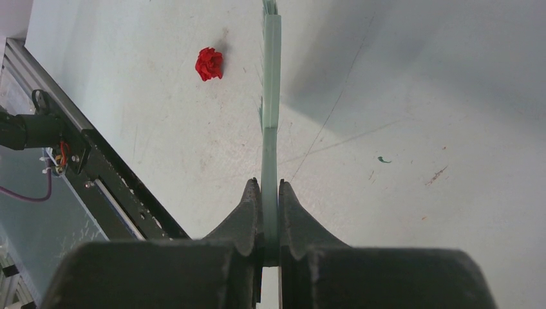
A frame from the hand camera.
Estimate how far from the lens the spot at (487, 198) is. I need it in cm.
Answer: 22.6 cm
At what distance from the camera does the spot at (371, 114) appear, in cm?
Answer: 26.6 cm
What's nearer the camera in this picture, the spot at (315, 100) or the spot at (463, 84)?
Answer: The spot at (463, 84)
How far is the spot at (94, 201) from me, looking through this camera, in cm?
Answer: 50.8 cm
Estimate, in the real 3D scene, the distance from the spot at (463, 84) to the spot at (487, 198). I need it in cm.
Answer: 9.7 cm
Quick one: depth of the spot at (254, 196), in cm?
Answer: 11.6 cm
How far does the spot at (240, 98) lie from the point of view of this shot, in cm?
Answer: 33.8 cm
